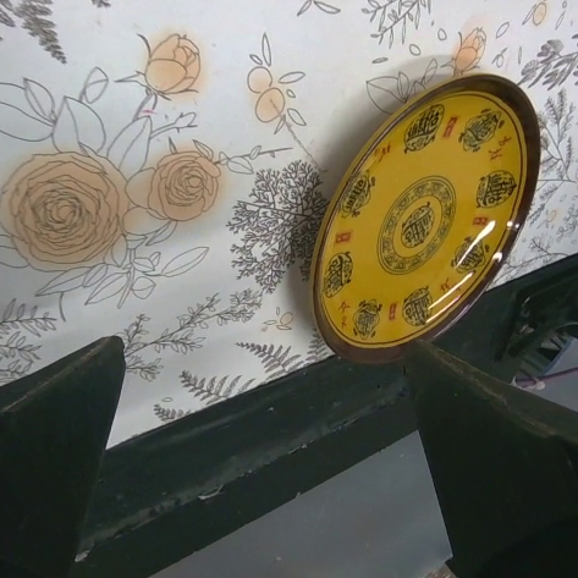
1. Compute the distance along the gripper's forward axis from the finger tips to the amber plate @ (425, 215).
about 4in
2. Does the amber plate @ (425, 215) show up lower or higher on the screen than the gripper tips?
higher
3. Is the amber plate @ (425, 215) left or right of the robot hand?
right
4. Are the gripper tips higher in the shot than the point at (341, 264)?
no
